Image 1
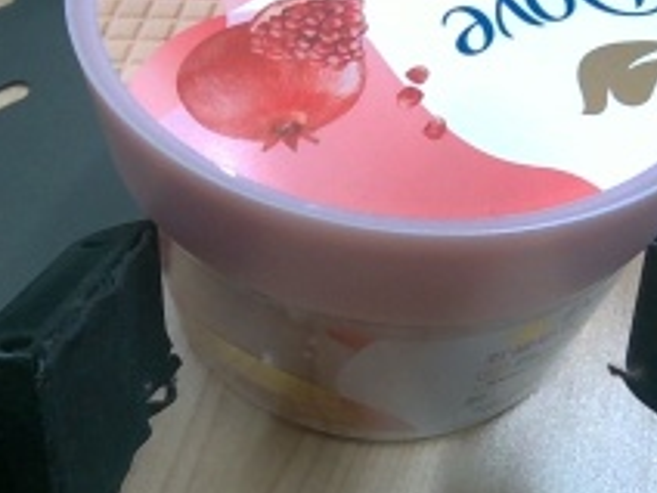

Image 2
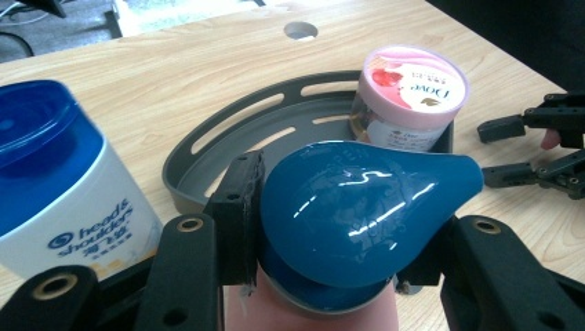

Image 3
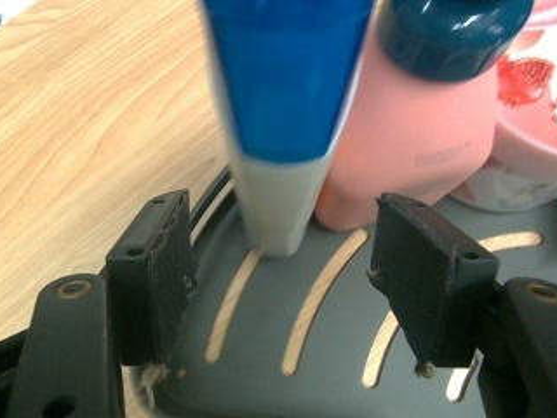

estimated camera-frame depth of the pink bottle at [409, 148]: 0.13 meters
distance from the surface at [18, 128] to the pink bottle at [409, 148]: 0.24 meters
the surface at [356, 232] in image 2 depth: 0.07 meters
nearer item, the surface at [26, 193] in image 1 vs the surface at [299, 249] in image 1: the surface at [299, 249] in image 1
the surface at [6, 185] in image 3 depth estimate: 0.22 meters
